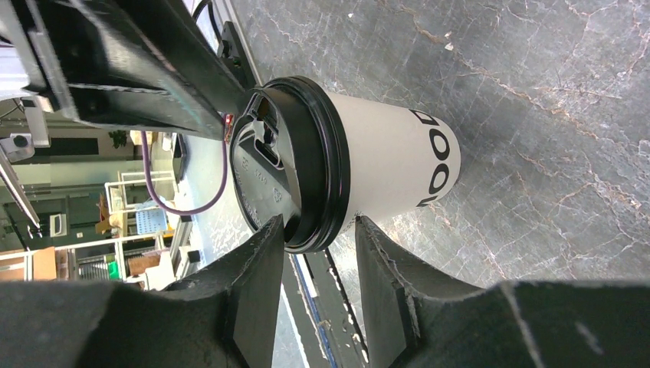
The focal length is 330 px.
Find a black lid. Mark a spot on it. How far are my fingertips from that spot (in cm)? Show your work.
Where the fingertips would meet: at (319, 222), depth ≈ 15.0 cm
Black lid: at (292, 180), depth ≈ 13.6 cm
Forward = object depth - fingertip depth = 13.6 - 15.0 = -1.4 cm
Right of the fingertips ≈ -1.1 cm
Down from the fingertips ≈ -1.9 cm
Total distance = sqrt(forward^2 + right^2 + down^2) = sqrt((-1.4)^2 + (-1.1)^2 + (-1.9)^2) = 2.6 cm
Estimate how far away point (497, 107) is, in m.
0.186
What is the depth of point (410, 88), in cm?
23.6
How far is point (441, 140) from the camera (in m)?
0.192
